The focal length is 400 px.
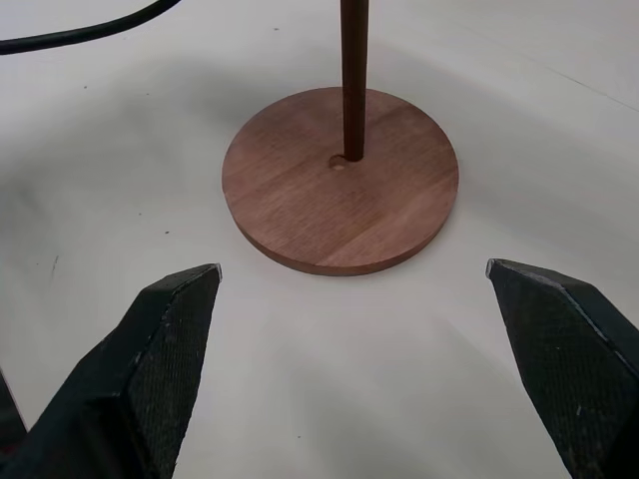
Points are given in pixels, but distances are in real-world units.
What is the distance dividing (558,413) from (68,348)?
21.0 cm

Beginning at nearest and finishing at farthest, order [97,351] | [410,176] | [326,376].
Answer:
[97,351], [326,376], [410,176]

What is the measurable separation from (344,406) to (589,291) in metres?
0.119

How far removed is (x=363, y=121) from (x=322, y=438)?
0.517 ft

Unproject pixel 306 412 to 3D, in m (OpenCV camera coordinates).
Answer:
(-0.004, 0.073, 0.166)

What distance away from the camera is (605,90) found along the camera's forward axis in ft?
0.901

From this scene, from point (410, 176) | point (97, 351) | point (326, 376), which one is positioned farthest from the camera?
point (410, 176)

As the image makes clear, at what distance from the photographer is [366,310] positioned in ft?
0.641

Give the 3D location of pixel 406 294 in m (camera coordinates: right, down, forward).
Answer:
(0.046, 0.028, 0.199)

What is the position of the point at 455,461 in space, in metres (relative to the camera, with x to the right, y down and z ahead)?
(0.045, 0.071, 0.126)

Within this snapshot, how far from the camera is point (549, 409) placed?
0.075m

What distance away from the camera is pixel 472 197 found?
22.9 cm

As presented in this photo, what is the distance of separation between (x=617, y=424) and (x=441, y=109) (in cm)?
24.2

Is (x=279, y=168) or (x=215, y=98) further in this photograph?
(x=215, y=98)

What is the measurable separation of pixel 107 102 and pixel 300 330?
0.230m

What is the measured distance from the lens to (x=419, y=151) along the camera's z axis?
0.769 ft

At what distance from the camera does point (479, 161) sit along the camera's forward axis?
0.243 meters

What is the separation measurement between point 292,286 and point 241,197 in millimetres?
60

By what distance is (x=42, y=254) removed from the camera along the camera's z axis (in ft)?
0.734

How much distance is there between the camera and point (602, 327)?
0.063 metres

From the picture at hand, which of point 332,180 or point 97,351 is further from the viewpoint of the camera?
point 332,180

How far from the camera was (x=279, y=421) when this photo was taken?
16.4cm

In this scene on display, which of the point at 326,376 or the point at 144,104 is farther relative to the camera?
the point at 144,104
